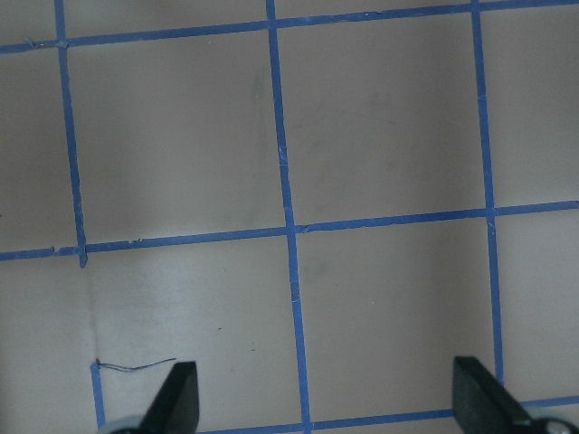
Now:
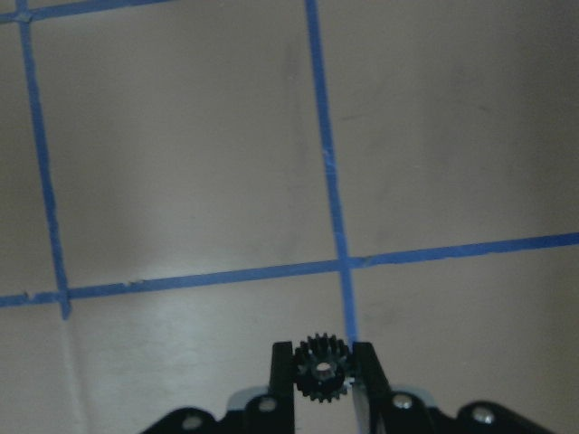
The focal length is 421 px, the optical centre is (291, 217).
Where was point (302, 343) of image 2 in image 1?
on the gripper
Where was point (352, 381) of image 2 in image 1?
on the gripper
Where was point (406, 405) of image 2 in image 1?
on the gripper
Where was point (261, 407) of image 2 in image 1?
on the gripper
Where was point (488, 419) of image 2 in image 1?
on the gripper
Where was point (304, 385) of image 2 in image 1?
on the gripper
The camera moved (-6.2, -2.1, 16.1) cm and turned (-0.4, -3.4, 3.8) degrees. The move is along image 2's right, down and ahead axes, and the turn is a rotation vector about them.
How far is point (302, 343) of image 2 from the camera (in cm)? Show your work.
In image 1: it moves with the camera, so can't triangulate
Estimated depth ≈ 15.2 cm
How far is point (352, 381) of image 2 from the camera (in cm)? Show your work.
In image 1: it moves with the camera, so can't triangulate
Estimated depth ≈ 12.8 cm
